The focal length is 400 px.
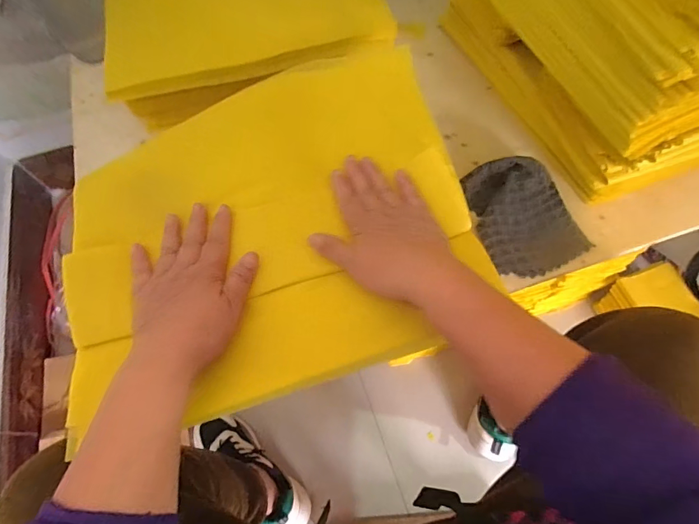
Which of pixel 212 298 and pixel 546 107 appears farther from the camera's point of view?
pixel 546 107

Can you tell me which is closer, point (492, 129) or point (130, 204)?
point (130, 204)

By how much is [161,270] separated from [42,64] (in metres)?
0.77

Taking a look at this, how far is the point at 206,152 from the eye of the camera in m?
0.41

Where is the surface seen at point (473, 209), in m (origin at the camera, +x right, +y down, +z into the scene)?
(0.146, -0.062, 0.467)

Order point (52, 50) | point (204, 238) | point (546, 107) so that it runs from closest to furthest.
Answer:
1. point (204, 238)
2. point (546, 107)
3. point (52, 50)

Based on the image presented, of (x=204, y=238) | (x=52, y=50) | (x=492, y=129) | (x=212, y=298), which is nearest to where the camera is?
(x=212, y=298)

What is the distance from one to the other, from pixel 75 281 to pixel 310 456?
1.798 feet

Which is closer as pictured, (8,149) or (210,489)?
(210,489)

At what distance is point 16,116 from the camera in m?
0.89

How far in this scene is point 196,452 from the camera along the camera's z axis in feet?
1.53

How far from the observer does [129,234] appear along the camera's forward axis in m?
0.39

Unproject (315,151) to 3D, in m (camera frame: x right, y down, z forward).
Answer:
(-0.035, -0.113, 0.404)

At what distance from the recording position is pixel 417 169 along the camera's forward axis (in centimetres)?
39.0

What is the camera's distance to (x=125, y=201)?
0.39 m

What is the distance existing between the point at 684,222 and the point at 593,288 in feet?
1.19

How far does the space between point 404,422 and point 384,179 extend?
21.07 inches

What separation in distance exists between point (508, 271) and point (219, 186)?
31.7 centimetres

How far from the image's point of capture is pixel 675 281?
76.1cm

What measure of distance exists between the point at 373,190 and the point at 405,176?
1.39 inches

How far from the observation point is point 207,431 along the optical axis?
0.72 m

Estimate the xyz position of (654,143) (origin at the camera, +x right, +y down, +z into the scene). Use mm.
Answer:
(243, -95, 316)

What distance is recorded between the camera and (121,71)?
1.579ft
